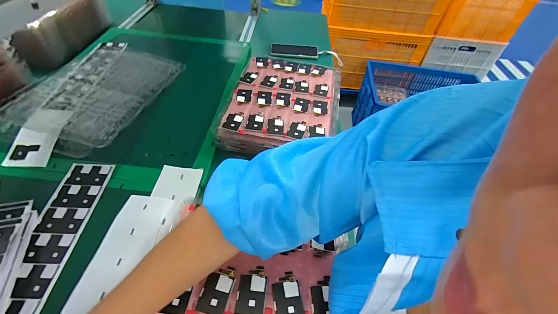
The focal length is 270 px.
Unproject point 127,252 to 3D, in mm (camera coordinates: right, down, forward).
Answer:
(-235, 148, 416)

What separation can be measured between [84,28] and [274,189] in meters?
0.841

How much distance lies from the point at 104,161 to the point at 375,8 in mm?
1370

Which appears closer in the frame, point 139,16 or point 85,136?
point 85,136

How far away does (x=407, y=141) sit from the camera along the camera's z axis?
204 mm

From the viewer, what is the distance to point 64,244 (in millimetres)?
419

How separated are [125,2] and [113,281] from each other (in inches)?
43.88

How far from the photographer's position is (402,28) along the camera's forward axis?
1.397 metres

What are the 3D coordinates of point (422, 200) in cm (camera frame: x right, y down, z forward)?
(10.1, 3.1, 18.9)

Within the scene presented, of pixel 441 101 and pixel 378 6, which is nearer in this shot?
pixel 441 101

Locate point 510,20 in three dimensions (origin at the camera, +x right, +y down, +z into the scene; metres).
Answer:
(1.060, -0.624, 1.227)

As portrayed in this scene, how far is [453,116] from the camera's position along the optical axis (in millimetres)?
188

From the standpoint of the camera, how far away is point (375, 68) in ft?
5.033

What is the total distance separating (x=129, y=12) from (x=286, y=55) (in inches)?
28.13

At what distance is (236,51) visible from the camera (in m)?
0.889

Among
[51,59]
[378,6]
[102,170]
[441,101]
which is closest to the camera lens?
[441,101]

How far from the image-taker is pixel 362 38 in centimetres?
146.3

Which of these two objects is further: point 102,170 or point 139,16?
point 139,16

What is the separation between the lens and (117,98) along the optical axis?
0.627 m

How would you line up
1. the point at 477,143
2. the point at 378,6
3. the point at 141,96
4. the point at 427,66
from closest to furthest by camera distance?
the point at 477,143, the point at 141,96, the point at 378,6, the point at 427,66

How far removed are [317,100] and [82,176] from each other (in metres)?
0.505

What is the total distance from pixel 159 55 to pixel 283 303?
757mm

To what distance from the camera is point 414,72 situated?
148.8 centimetres
